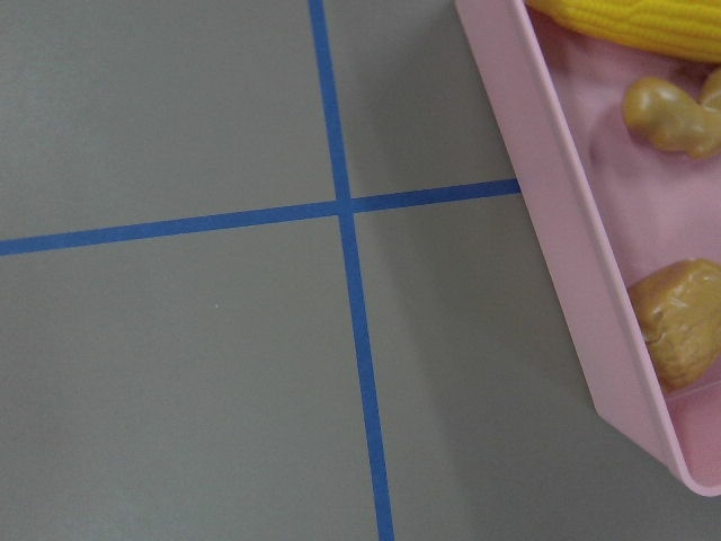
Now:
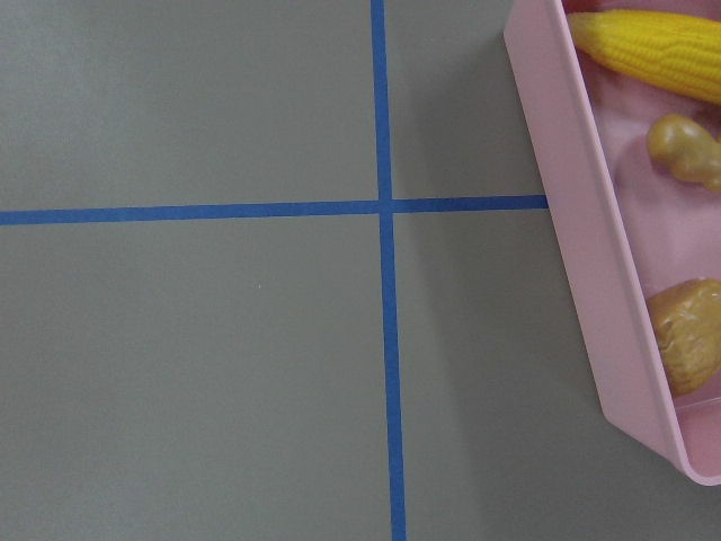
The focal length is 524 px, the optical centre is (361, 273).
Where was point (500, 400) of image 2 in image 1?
[485, 405]
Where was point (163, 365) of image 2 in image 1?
[120, 402]
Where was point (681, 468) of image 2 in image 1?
[680, 479]
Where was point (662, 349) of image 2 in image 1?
[653, 343]
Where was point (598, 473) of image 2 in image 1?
[595, 472]
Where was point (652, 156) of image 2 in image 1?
[629, 125]
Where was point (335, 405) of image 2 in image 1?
[308, 427]
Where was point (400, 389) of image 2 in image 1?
[377, 403]
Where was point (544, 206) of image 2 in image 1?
[516, 191]
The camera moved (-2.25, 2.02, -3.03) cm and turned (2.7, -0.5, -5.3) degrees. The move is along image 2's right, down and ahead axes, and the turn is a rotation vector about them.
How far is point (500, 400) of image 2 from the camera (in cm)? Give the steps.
Match in image 1: (485, 405)
Lens distortion: small
Corrected for the turn = (485, 405) rotated by (-2.7, 0.5, 5.3) degrees = (477, 443)
Shift in y = 443 - 400 = 43 px
Pixels from centre = 443 - 273 = 170 px
Depth = (focal length × move down - pixels from centre × move ahead) / shift = (524 × 2.02 - 170 × (-3.03)) / 43 = (1058.48 - (-515.1)) / 43 = 1573.58 / 43 = 36.6 cm
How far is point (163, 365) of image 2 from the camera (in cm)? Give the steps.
Match in image 1: (120, 402)
Lens distortion: small
Corrected for the turn = (120, 402) rotated by (-2.7, 0.5, 5.3) degrees = (111, 405)
Shift in x = 111 - 163 = -52 px
Pixels from centre = 111 - 361 = -250 px
Depth = (focal length × move right - pixels from centre × move ahead) / shift = (524 × (-2.25) - (-250) × (-3.03)) / (-52) = (-1179 - 757.5) / (-52) = -1936.5 / (-52) = 37.2 cm
